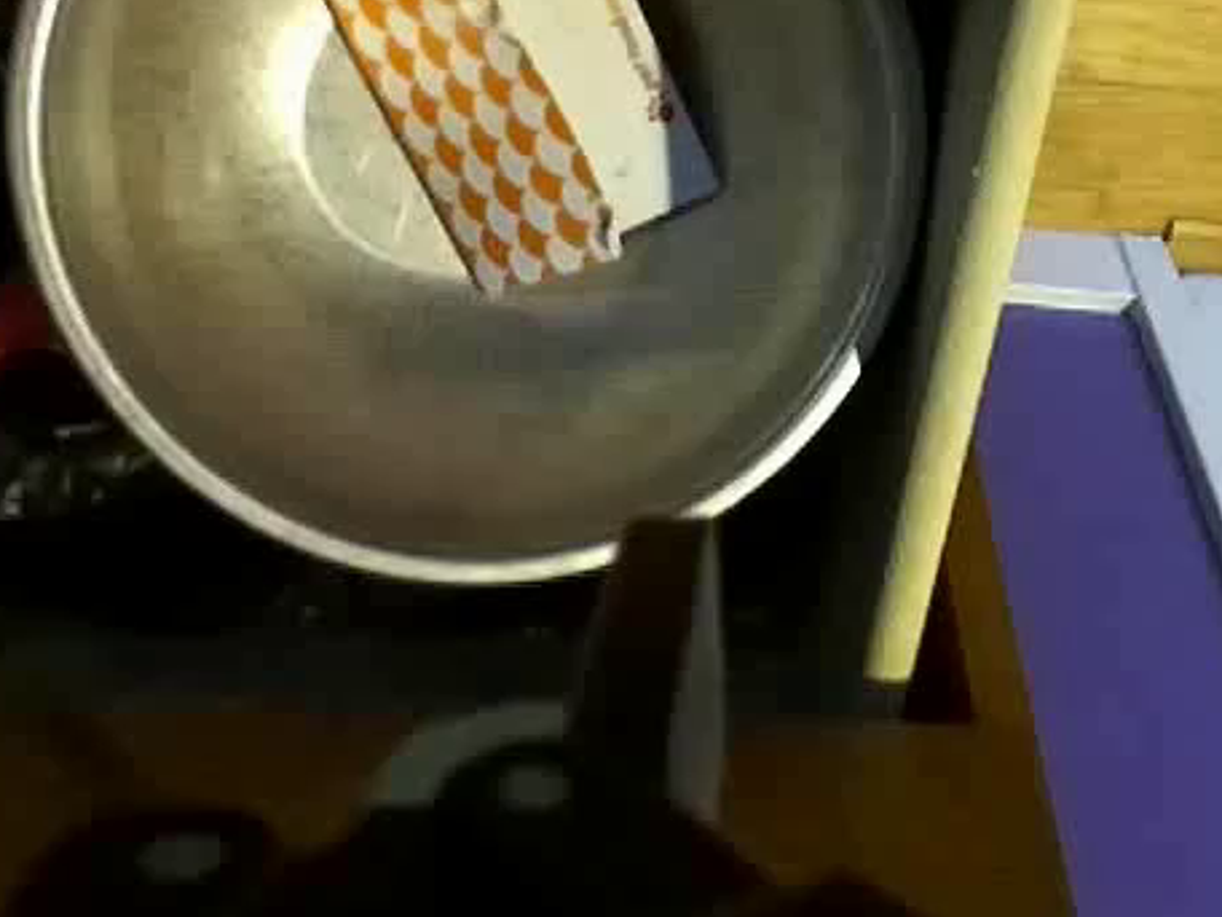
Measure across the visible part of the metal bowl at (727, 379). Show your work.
True size ≈ 19.5 cm
Edges: (10, 131), (913, 253)
Size in pixels = √((913 - 10)² + (253 - 131)²) = 911 px
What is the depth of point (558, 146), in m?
0.467
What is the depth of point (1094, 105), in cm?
150.6
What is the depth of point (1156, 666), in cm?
116.4
